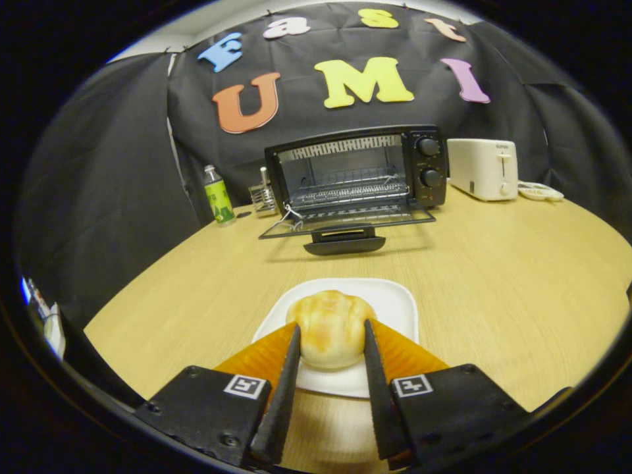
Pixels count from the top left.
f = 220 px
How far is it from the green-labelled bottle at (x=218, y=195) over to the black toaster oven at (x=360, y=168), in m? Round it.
That's roughly 0.41 m.

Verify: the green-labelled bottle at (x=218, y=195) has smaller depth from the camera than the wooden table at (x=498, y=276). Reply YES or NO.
NO.

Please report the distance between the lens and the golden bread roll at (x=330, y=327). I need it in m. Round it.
The camera is 0.12 m from the golden bread roll at (x=330, y=327).

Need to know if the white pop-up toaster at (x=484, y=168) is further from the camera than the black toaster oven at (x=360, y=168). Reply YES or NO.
NO.

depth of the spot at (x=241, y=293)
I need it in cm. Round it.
Somewhere near 26 cm.

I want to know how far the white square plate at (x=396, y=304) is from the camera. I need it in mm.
Roughly 182 mm.

